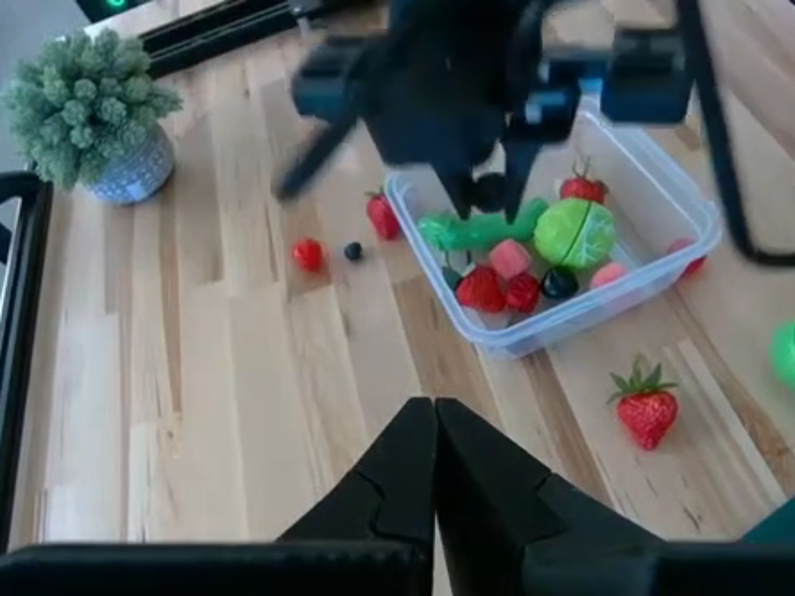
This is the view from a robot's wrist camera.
<question>For a 2.7 cm opening, is the green cabbage-like ball near <573, 238> narrow enough?</question>
<answer>nope</answer>
<question>How far do you reckon the red cherry near <307, 251> is from the strawberry near <478, 289> (centimetres)? Answer in a sentence.</question>
<answer>Going straight from the red cherry near <307, 251> to the strawberry near <478, 289> covers 14.6 cm.</answer>
<question>The red cherry near <307, 251> and the green cabbage-like ball near <573, 238>: which of them is farther from the lens? Answer in a sentence.</question>
<answer>Ranking the red cherry near <307, 251> and the green cabbage-like ball near <573, 238> by depth, the farther comes out as the red cherry.</answer>
